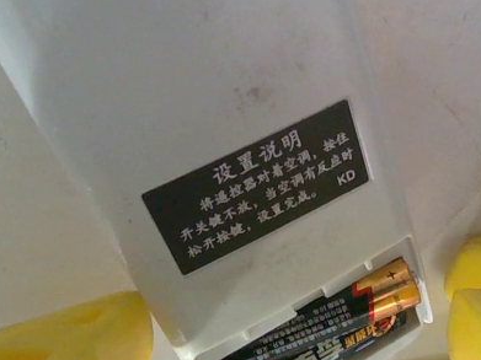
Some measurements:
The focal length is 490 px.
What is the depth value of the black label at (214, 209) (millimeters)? 78 mm.
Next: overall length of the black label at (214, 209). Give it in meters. 0.036 m.
